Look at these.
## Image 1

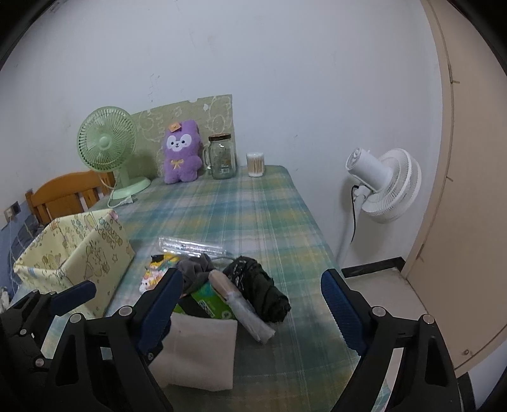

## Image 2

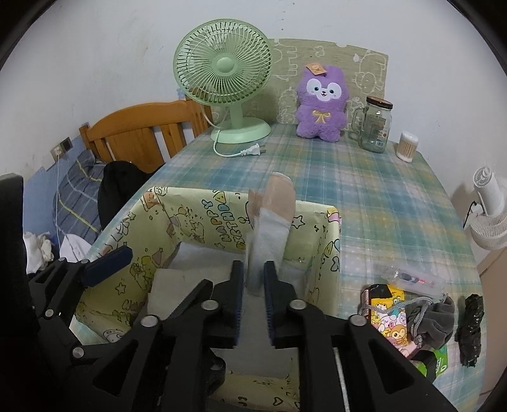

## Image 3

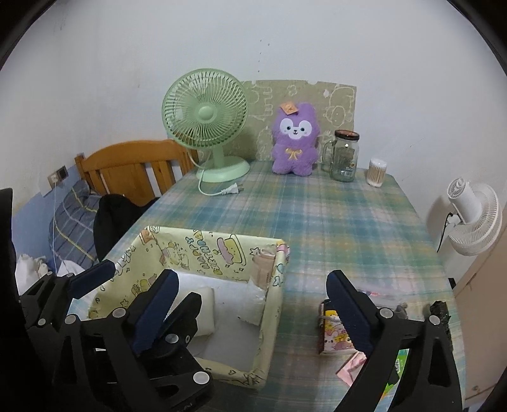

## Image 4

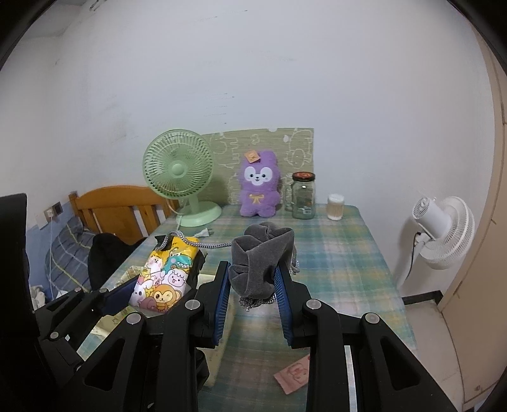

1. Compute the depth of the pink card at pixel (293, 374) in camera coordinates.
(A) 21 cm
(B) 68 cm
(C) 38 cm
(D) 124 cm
A
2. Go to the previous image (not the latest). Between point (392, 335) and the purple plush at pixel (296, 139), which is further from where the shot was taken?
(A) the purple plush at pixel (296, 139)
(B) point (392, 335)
A
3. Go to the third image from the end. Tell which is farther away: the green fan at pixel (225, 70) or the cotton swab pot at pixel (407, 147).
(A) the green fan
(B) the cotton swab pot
B
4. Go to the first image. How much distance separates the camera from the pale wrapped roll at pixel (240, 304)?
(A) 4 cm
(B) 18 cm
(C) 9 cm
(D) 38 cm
B
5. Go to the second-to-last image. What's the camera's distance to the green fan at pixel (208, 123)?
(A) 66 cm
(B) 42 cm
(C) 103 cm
B
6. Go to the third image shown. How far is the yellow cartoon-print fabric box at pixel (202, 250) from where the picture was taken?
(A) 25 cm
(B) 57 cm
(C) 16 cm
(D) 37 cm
A
